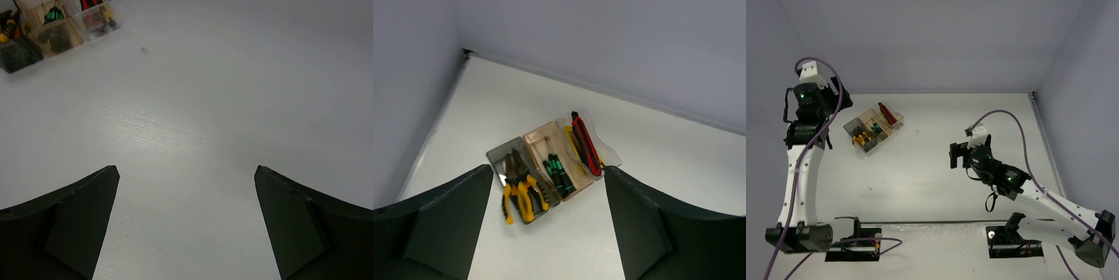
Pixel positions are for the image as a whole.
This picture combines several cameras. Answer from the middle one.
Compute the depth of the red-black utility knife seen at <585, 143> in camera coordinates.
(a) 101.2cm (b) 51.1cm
(b)
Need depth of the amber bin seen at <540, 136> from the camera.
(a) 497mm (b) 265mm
(a)
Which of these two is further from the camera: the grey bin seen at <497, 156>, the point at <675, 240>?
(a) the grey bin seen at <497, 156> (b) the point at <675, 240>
(a)
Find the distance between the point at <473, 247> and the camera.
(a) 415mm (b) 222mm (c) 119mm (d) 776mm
(c)
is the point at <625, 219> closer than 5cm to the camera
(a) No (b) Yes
(a)
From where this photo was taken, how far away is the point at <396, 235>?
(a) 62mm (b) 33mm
(a)
